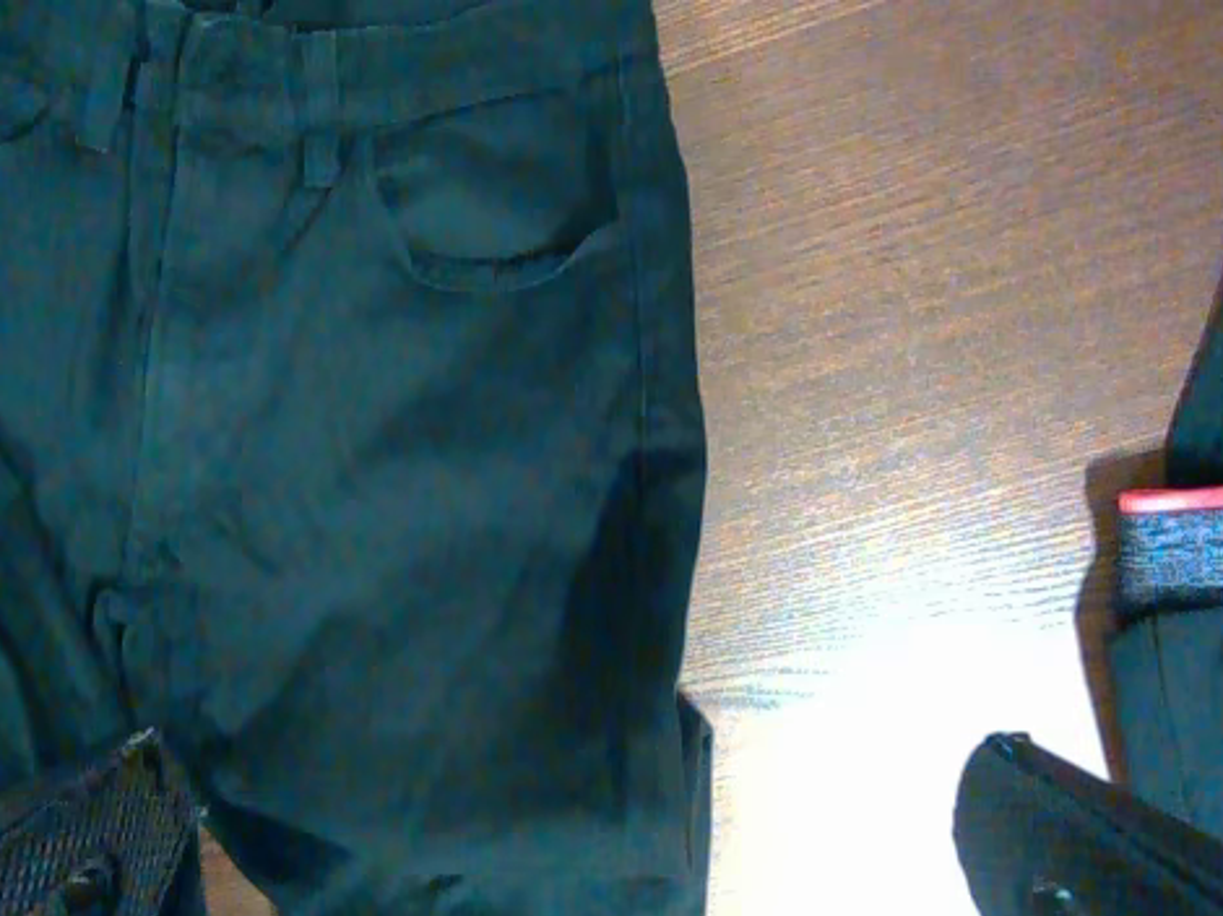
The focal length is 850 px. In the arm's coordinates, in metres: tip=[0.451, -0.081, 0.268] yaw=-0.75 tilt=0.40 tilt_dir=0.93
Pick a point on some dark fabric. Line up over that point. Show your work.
Dark fabric: at (219, 277)
Where the gripper would land: (599, 535)
Error right in the picture: about -0.158 m
Error up in the picture: about 0.105 m
Picture right, in the arm's axes = (cos(yaw), sin(yaw)) = (cos(-0.75), sin(-0.75)) = (0.732, -0.682)
Picture up, in the arm's axes = (-sin(yaw), cos(yaw)) = (0.682, 0.732)
Move = error right * picture right + error up * picture up = -0.158 * (0.732, -0.682) + 0.105 * (0.682, 0.732) = (-0.044, 0.185) m
Target = tip + move = (0.451, -0.081) + (-0.044, 0.185) = (0.407, 0.104) m
Length of the move = sqrt((-0.044)^2 + 0.185^2) = 0.190 m
Lined up to begin with (within 0.02 m)? 0.190 >= 0.02, so no
